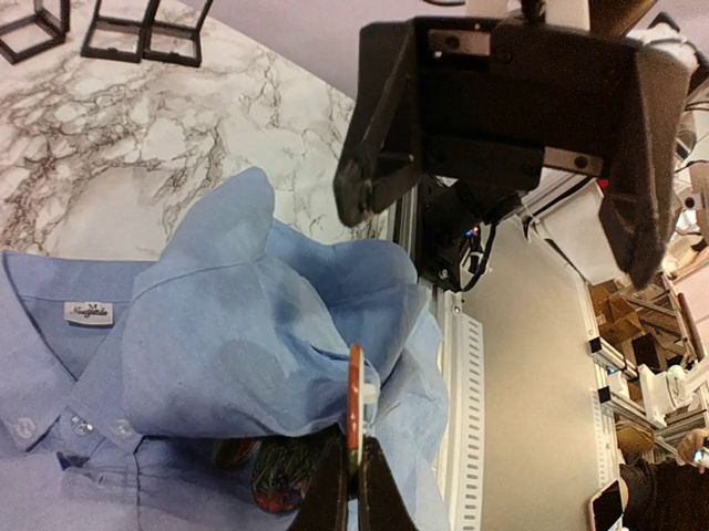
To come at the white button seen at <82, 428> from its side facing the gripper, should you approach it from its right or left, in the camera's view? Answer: Right.
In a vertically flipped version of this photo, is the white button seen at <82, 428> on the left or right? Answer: Left.
